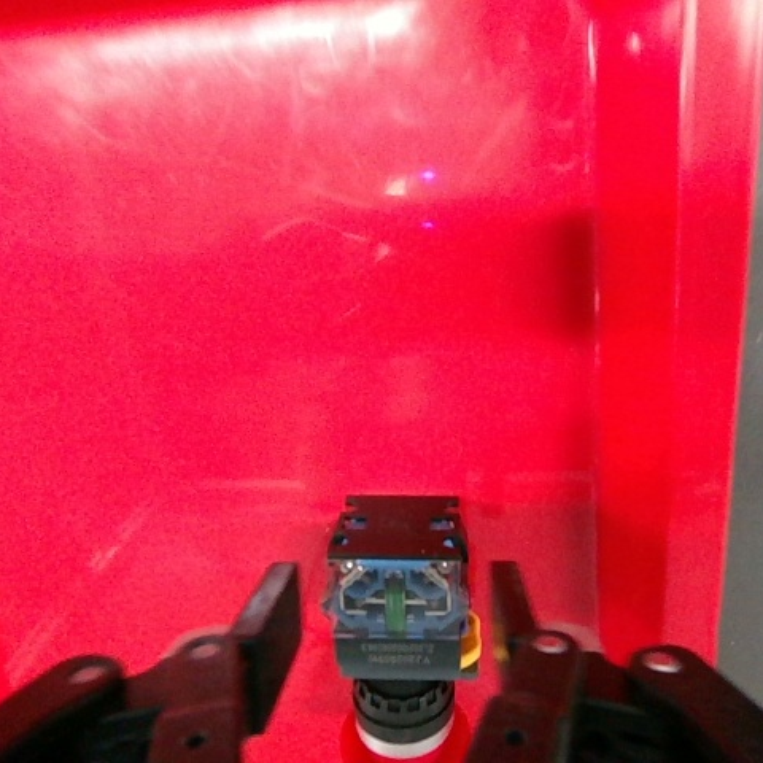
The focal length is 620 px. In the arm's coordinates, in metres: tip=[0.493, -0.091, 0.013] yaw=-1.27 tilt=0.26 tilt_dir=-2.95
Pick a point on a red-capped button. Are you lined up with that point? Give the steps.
Red-capped button: at (399, 557)
Going straight down, the gripper lands at: (395, 621)
Offset right in the image: about 0.003 m
Offset up in the image: about 0.025 m
Image right, in the arm's axes = (cos(yaw), sin(yaw)) = (cos(-1.27), sin(-1.27)) = (0.296, -0.955)
Image up, in the arm's axes = (-sin(yaw), cos(yaw)) = (0.955, 0.296)
Move = offset right * image right + offset up * image up = 0.003 * (0.296, -0.955) + 0.025 * (0.955, 0.296) = (0.025, 0.005) m
New position = tip + move = (0.493, -0.091) + (0.025, 0.005) = (0.518, -0.086) m
Length of the move = sqrt(0.025^2 + 0.005^2) = 0.025 m
Lined up (within 0.02 m)? 0.025 >= 0.02, so no
